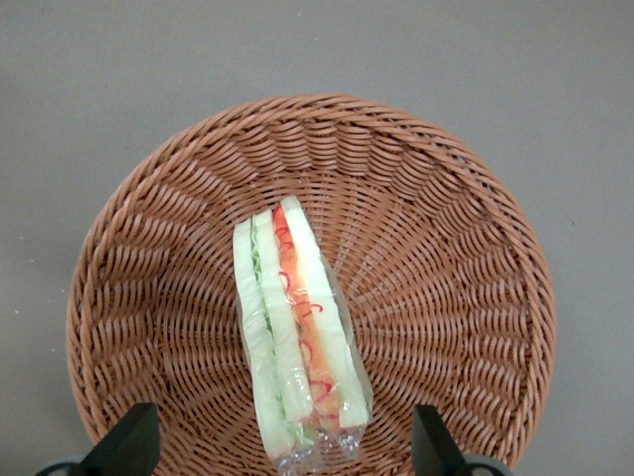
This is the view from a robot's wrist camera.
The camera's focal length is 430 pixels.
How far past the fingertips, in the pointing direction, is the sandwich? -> 5.4 centimetres
